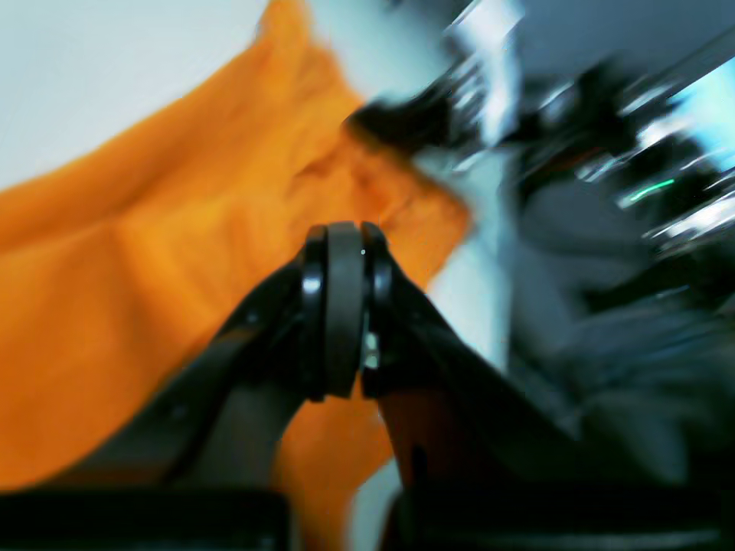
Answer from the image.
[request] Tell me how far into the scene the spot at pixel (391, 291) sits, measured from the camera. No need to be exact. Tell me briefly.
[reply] Somewhere near 9 centimetres.
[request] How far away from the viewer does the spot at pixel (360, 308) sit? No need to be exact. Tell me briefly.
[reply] Depth: 9 centimetres.
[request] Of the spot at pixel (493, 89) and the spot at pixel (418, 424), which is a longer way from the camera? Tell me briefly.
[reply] The farther one is the spot at pixel (493, 89).
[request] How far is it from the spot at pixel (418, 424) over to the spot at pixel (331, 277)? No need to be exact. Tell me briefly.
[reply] roughly 4 centimetres
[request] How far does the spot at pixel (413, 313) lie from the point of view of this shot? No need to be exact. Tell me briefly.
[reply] Maybe 9 centimetres.
